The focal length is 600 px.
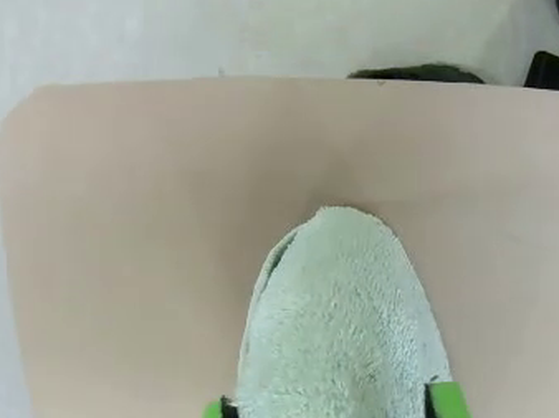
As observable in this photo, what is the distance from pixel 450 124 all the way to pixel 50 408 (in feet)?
0.976

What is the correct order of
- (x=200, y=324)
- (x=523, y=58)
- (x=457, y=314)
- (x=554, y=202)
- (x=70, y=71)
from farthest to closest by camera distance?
1. (x=70, y=71)
2. (x=523, y=58)
3. (x=200, y=324)
4. (x=457, y=314)
5. (x=554, y=202)

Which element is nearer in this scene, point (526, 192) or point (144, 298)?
point (526, 192)

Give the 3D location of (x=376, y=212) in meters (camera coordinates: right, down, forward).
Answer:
(0.047, 0.001, 0.288)

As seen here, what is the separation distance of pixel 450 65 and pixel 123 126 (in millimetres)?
934

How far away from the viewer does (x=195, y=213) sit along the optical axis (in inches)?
12.01

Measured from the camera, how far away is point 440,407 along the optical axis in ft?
0.416

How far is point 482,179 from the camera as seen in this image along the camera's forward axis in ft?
0.902

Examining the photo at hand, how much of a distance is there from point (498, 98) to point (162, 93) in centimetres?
16.3

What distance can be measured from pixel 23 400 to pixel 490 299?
4.954ft

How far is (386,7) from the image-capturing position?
1096mm

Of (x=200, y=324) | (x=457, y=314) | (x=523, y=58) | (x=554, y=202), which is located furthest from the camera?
(x=523, y=58)

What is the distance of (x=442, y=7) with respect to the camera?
1077 mm

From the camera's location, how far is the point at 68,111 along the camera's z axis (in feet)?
0.999

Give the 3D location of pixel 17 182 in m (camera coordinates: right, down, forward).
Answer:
(-0.149, -0.017, 0.320)

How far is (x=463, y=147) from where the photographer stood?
0.273m

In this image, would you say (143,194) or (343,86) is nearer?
(343,86)

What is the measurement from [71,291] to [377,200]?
18.1 centimetres

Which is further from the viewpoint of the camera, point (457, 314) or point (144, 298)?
point (144, 298)

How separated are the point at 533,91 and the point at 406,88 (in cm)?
6.1

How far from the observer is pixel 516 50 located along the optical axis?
1.070 metres

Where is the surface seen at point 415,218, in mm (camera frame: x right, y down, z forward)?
(66, 4, 285)

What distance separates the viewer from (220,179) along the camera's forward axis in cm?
29.8
